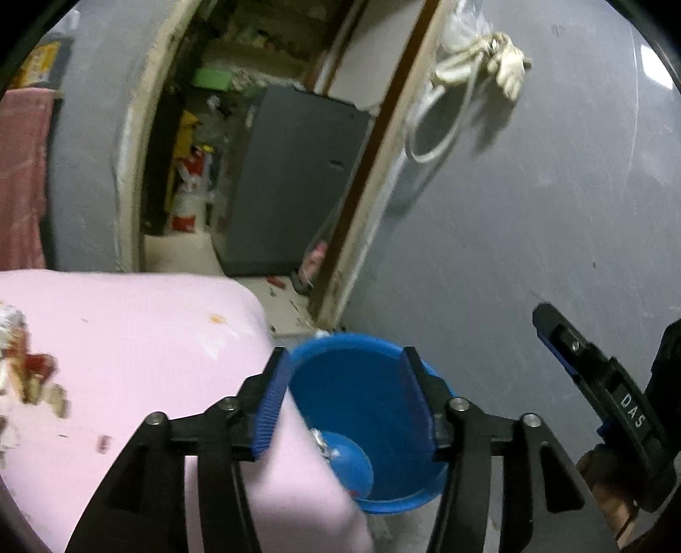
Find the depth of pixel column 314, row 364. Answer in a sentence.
Its depth is about 365 millimeters.

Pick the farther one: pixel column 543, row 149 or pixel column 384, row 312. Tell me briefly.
pixel column 384, row 312

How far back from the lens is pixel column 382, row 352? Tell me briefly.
395 millimeters, roughly.

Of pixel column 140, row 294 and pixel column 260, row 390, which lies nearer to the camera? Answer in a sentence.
Pixel column 260, row 390 is closest.

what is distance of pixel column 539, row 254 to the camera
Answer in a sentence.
The depth is 476 millimeters.

